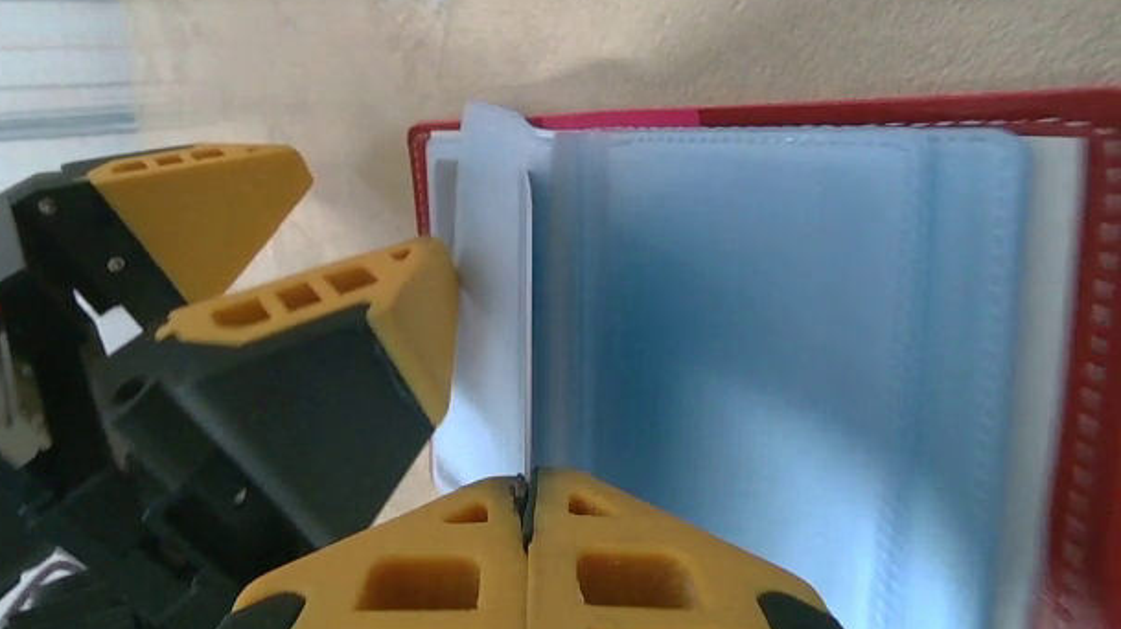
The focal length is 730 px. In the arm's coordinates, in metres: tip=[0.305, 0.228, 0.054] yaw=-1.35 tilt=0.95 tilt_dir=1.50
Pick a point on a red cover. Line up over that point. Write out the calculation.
Red cover: pixel (1077, 609)
Going straight down, the gripper lands at: (739, 420)
Gap right in the picture ≈ 0.047 m
Gap up in the picture ≈ -0.003 m
Picture right, in the arm's axes = (cos(yaw), sin(yaw)) = (cos(-1.35), sin(-1.35)) = (0.219, -0.976)
Picture up, in the arm's axes = (-sin(yaw), cos(yaw)) = (0.976, 0.219)
Move = gap right · picture right + gap up · picture up = 0.047 · (0.219, -0.976) + (-0.003) · (0.976, 0.219) = (0.007, -0.047) m
New position = tip + move = (0.305, 0.228) + (0.007, -0.047) = (0.312, 0.181) m
Length of the move = √(0.007² + (-0.047)²) = 0.048 m
Lined up before moving (within 0.02 m)? 0.048 ≥ 0.02, so no
